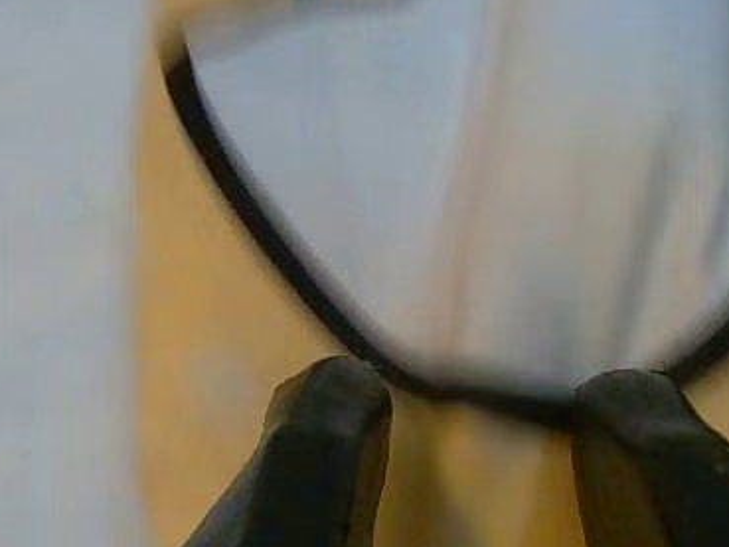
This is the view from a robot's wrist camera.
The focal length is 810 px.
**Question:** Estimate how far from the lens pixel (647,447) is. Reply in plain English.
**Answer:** 74 millimeters or so.

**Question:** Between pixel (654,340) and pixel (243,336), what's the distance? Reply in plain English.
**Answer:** roughly 65 millimeters

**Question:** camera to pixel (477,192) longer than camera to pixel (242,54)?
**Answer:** No.

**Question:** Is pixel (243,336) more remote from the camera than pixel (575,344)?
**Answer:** Yes.

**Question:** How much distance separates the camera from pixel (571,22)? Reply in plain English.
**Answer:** I'd estimate 128 millimeters.

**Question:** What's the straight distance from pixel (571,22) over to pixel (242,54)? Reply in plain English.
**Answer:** Just about 65 millimeters.

